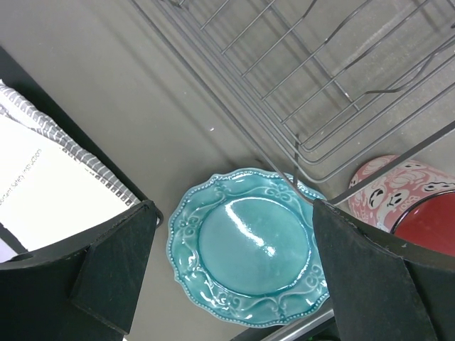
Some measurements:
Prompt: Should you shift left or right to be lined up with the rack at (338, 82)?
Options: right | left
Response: right

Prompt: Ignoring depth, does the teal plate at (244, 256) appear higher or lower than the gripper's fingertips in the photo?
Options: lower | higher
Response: lower

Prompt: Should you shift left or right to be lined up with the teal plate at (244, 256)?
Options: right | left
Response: right

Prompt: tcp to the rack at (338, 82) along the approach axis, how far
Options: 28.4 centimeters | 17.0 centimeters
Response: 17.0 centimeters

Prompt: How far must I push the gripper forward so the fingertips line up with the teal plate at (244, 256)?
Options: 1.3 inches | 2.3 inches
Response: 2.3 inches

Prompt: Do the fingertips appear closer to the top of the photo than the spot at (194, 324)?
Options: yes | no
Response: yes

